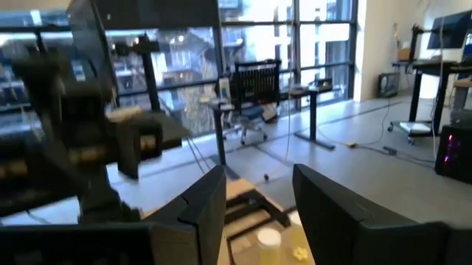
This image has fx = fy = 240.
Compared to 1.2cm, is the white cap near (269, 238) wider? yes
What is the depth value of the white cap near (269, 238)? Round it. approx. 27cm
